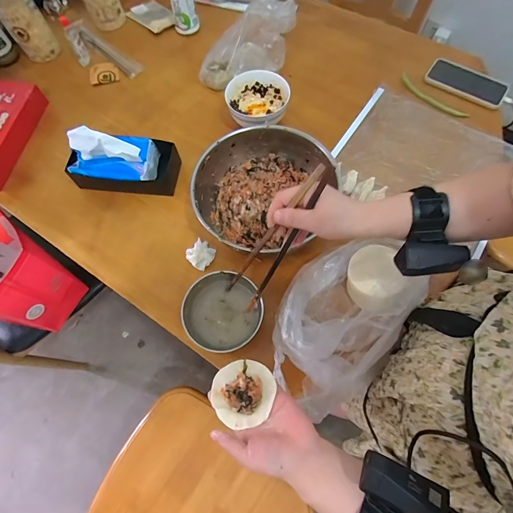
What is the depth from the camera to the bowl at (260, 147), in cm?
53.9
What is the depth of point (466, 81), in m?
0.686
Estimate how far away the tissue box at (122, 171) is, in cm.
56.6
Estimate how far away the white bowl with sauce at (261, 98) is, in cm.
63.3
